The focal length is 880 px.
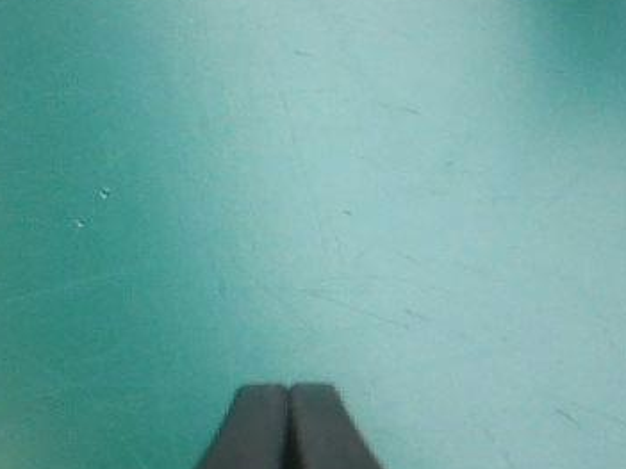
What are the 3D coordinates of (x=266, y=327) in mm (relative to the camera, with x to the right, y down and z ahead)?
(-16, 32, 306)

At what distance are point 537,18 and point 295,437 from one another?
0.853ft

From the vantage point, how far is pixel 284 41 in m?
0.325

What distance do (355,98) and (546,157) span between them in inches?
2.78

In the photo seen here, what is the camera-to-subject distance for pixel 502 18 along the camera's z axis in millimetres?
324

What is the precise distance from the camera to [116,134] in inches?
12.63

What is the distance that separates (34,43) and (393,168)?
143 millimetres

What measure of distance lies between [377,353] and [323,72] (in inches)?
4.10

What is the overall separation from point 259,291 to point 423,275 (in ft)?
0.188

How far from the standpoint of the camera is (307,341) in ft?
0.999

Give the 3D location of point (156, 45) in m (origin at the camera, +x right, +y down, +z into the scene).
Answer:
(-0.059, -0.071, 0.327)

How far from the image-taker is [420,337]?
303 mm

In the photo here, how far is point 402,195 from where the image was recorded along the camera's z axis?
1.025 ft

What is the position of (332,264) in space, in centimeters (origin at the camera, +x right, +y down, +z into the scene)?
(0.7, 1.1, 30.9)

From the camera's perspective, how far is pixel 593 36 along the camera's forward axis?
322 millimetres

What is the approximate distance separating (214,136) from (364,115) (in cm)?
5.5

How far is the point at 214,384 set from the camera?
0.992 ft

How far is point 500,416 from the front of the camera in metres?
0.297
